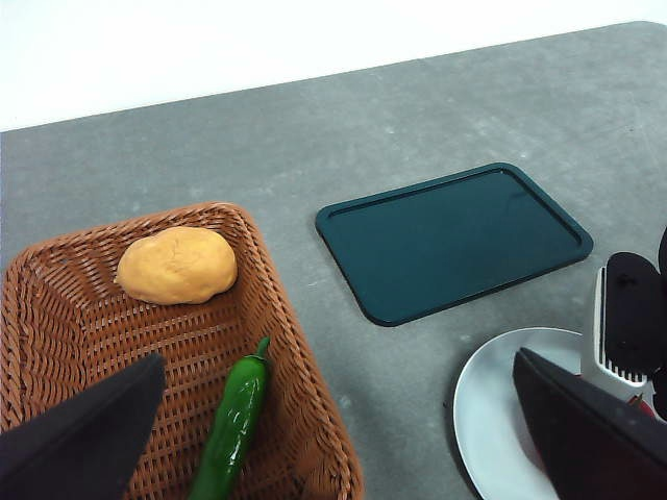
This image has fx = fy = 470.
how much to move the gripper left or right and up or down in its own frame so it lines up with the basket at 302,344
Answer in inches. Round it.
In the tool frame, pointing the fingers straight at the basket at 302,344 calls for a shift of 1 in to the left and 5 in down.
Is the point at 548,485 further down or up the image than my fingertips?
In the image, the point at 548,485 appears further down.
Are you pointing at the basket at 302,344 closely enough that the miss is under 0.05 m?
No
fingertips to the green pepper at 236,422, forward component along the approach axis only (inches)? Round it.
6 in along the approach axis.
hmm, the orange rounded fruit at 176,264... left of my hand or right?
Left, no doubt.
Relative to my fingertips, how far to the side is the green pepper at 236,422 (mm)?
About 74 mm to the left, I think.
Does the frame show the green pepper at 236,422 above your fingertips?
No.
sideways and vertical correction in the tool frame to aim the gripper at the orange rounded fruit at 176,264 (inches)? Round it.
It's 5 in to the left and 3 in down.
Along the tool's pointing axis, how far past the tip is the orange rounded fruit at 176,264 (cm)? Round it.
25 cm forward.
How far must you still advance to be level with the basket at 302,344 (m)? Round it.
About 0.20 m along the axis.
